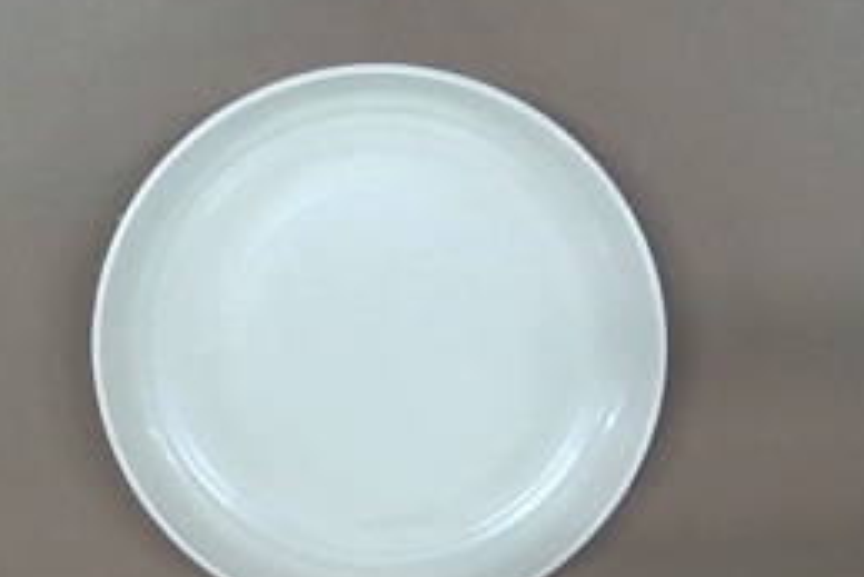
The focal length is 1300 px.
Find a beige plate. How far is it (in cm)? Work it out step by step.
Location: (375, 348)
Endpoints: (91, 345), (668, 345)
Apparent size = 668 - 91 = 577 px
Actual size ~ 19.9 cm
Depth = focal length * actual size / apparent size = 1300 * 19.9 / 577 = 44.8 cm
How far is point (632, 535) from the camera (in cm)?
49.0
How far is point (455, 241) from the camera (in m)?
0.46
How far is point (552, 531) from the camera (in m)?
0.47
